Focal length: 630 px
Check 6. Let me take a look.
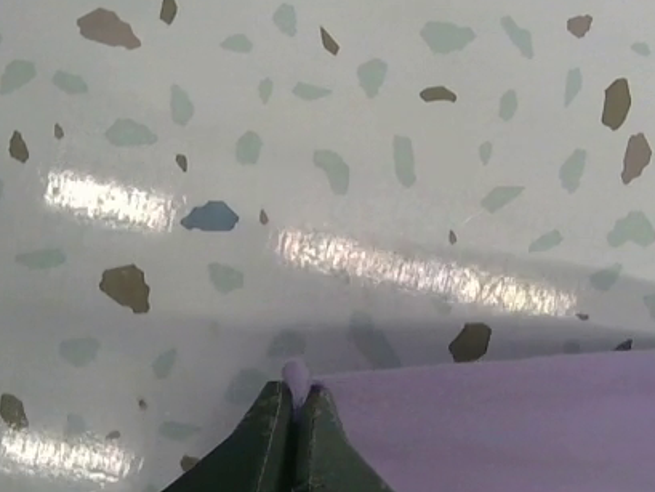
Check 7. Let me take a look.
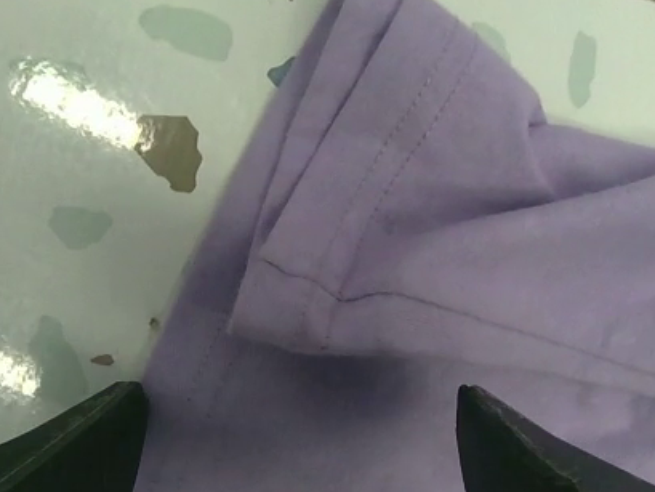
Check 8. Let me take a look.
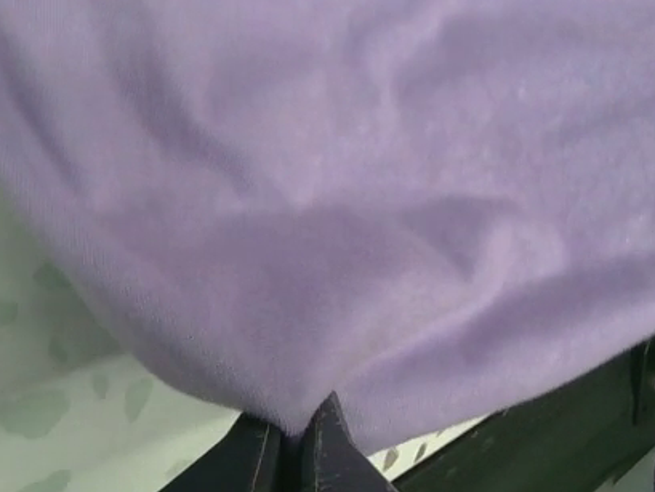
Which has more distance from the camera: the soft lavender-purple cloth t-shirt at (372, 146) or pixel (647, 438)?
Pixel (647, 438).

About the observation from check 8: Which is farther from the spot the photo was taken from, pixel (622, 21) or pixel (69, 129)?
Pixel (622, 21).

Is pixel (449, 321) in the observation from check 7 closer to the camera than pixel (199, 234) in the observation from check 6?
Yes.

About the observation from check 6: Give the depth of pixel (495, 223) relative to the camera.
244 millimeters.

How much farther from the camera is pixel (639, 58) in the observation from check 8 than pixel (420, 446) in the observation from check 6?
43 millimeters.

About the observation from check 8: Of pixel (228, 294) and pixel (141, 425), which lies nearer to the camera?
Pixel (228, 294).

